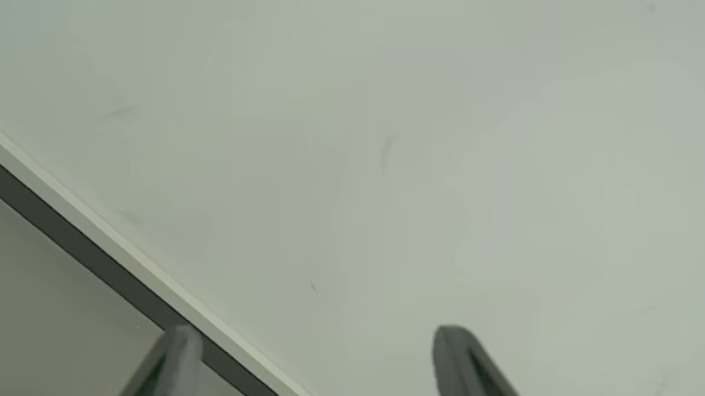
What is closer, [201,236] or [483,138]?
[483,138]

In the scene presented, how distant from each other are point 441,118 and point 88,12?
348mm

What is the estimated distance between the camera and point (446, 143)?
58.6 centimetres

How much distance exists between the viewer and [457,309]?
665 millimetres

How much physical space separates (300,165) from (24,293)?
0.331 meters

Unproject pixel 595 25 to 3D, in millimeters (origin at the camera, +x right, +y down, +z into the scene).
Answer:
(203, -142, 533)

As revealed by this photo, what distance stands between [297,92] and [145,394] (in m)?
0.511

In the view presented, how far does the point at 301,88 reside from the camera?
22.67 inches

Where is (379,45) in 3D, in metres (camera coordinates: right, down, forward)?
(0.023, -0.134, 0.555)

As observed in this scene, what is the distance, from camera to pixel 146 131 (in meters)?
0.607

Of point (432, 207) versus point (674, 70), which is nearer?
point (674, 70)

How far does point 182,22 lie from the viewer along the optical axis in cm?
56.0

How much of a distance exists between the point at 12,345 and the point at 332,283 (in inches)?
13.69

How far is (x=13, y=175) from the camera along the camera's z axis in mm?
632

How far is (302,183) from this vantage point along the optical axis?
61.8 cm

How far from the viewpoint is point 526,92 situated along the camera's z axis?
1.839 ft

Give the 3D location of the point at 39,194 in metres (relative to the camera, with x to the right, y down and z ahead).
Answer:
(-0.352, -0.006, 0.636)

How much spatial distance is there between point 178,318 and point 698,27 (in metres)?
0.602

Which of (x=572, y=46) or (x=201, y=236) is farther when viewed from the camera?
(x=201, y=236)

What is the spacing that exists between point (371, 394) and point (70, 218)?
430 mm

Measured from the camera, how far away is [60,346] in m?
0.587
